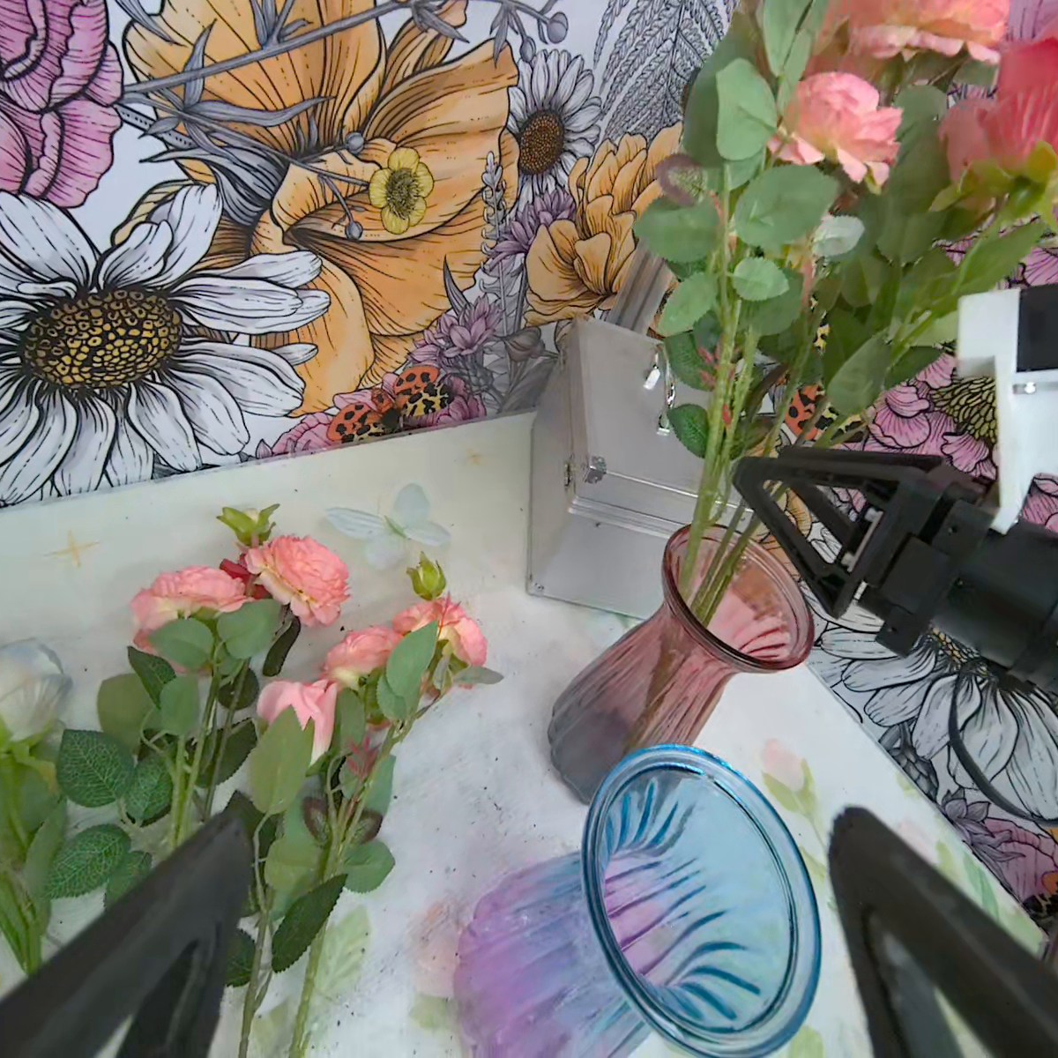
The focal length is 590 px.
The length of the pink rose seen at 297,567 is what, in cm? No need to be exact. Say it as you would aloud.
seven centimetres
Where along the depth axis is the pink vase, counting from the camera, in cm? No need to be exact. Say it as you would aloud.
forty centimetres
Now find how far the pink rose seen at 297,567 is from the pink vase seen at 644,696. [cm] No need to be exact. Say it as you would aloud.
twenty-six centimetres
